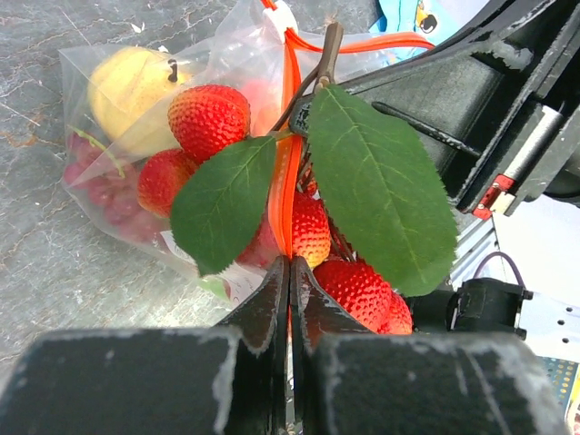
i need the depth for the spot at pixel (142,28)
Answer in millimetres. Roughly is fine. 305mm
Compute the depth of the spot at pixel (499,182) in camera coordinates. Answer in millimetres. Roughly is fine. 140mm
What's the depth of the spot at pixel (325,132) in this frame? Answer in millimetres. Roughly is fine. 119mm
